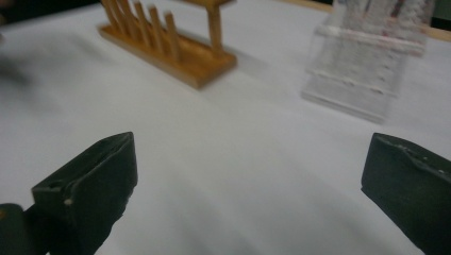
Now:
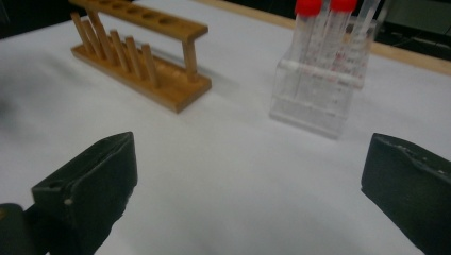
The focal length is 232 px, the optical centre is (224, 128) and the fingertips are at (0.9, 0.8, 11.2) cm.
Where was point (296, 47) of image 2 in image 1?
[337, 14]
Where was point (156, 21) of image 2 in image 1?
out of view
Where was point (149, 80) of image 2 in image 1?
[171, 54]
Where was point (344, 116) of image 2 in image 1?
[392, 93]
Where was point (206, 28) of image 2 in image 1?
out of view
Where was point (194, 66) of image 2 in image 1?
[219, 39]
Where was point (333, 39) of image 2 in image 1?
[382, 7]
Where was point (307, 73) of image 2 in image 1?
[352, 40]
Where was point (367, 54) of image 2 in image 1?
[426, 23]
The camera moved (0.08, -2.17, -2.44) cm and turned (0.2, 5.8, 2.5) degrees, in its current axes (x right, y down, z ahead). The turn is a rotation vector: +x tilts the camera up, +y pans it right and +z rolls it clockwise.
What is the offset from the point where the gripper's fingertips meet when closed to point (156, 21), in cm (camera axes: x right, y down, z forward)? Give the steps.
Same point in image 1: out of view, so can't triangulate
Depth ≈ 26.8 cm
Right of the camera = (x - centre x) * depth / focal length = (156 - 224) * 26.8 / 232 = -7.9 cm
Down from the camera = (y - centre y) * depth / focal length = (21 - 128) * 26.8 / 232 = -12.4 cm
From the fingertips = (right, down, depth) - fingertips = (-7.9, -12.4, 26.8) - (0.9, 0.8, 11.2) = (-8.8, -13.2, 15.6) cm
Between the fingers? no
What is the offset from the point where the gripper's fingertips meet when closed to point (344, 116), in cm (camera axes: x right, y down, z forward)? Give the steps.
Same point in image 1: (392, 93)
Lens distortion: small
With the camera's turn undone = (392, 93) rotated by (-0.2, -5.8, -2.5) degrees = (357, 90)
Shift in y = 90 - 116 = -26 px
Pixels from centre = 90 - 128 = -38 px
Depth = (focal length * move down - pixels from centre * move ahead) / shift = (232 * (-2.17) - (-38) * (-2.44)) / (-26) = (-503.44 - 92.72) / (-26) = -596.16 / (-26) = 22.9 cm
Right of the camera = (x - centre x) * depth / focal length = (344 - 224) * 22.9 / 232 = 11.8 cm
Down from the camera = (y - centre y) * depth / focal length = (116 - 128) * 22.9 / 232 = -1.2 cm
From the fingertips = (right, down, depth) - fingertips = (11.8, -1.2, 22.9) - (0.9, 0.8, 11.2) = (10.9, -2.0, 11.7) cm
Between the fingers? no
